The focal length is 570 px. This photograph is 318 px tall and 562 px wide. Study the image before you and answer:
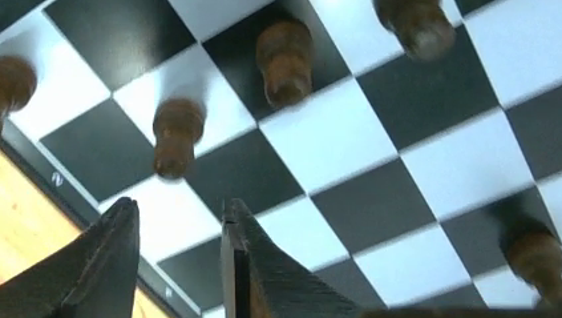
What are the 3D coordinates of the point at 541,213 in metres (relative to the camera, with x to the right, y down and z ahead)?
(0.083, 0.017, 0.199)

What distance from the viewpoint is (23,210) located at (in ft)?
0.692

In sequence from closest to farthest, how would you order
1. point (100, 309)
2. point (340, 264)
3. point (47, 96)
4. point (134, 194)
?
point (100, 309) → point (47, 96) → point (134, 194) → point (340, 264)

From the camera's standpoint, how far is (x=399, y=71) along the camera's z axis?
0.543 ft

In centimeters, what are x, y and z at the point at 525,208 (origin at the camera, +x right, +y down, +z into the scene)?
(7.8, 1.6, 19.7)

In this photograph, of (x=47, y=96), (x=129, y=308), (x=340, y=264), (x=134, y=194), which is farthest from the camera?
(x=340, y=264)

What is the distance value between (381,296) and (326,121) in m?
0.080

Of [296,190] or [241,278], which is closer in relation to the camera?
[241,278]

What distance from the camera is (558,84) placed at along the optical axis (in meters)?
0.171

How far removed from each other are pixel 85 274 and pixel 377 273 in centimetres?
14.1

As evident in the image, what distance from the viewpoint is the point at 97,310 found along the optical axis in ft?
0.296

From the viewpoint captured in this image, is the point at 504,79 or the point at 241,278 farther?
the point at 504,79

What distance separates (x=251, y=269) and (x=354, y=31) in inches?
3.36

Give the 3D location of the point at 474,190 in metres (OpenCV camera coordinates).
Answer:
(0.061, 0.010, 0.192)

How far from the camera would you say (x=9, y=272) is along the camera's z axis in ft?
0.755

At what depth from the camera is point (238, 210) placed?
0.134 metres

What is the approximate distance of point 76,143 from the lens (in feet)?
0.573

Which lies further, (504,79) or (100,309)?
(504,79)

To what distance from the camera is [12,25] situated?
0.151m

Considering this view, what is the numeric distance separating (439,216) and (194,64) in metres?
0.096

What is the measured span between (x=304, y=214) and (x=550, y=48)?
87 mm

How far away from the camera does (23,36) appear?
0.501 feet

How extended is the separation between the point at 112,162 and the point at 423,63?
9.9 centimetres
